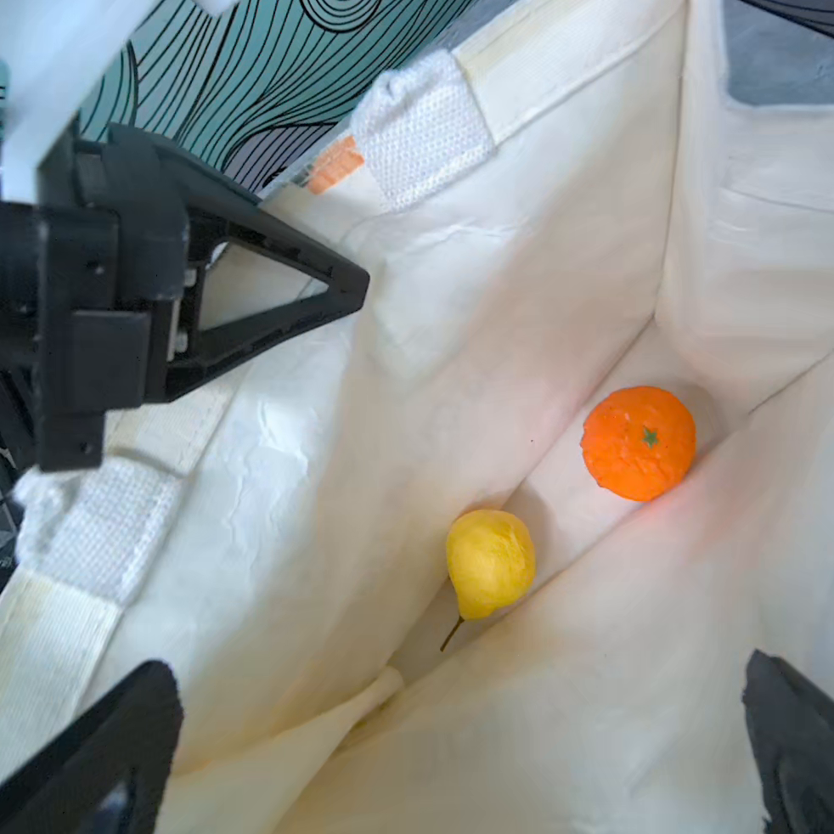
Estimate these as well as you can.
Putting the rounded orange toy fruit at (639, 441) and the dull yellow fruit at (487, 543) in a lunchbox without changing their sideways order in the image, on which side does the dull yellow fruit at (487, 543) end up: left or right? Left.
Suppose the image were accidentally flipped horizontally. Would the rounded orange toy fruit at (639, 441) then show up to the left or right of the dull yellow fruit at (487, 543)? Left.
